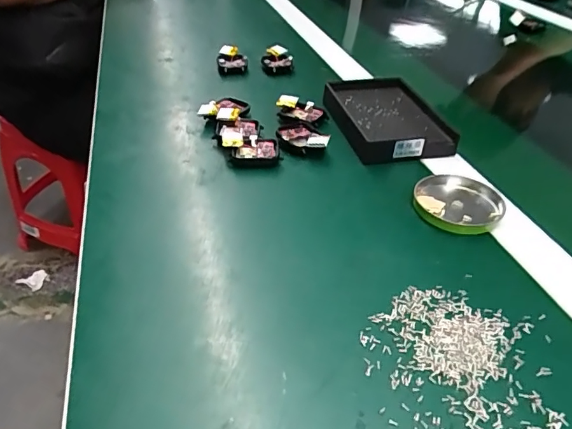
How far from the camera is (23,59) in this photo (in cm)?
80.8

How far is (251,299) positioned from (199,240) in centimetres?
8.5

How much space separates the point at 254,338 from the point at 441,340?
0.279m

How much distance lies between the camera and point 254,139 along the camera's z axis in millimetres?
437

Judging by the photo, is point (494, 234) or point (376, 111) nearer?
point (494, 234)

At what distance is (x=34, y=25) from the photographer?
0.809 metres

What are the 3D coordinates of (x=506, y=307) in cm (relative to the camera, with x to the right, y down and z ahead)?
(13.5, 5.8, 29.7)

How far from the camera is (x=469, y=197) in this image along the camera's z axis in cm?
39.3

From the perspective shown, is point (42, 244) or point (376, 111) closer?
point (376, 111)

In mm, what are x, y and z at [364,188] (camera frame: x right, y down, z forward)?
(66, -23, 403)

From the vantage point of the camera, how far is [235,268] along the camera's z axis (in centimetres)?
49.0

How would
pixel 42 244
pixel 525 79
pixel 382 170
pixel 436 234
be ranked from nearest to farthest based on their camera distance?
pixel 436 234
pixel 382 170
pixel 525 79
pixel 42 244

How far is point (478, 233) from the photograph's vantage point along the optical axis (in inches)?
14.06

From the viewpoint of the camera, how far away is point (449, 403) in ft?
0.806

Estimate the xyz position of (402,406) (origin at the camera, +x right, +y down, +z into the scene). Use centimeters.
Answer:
(5.9, 9.8, 24.3)

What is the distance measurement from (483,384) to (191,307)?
1.120ft

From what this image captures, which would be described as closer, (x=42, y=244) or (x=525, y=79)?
(x=525, y=79)

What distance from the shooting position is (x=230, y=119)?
46.0 cm

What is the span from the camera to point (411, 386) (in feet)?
0.828

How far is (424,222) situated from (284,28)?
50.7cm

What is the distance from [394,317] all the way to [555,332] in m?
0.093

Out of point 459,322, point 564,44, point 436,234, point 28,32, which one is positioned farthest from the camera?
point 564,44

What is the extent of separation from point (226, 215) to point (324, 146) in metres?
0.116
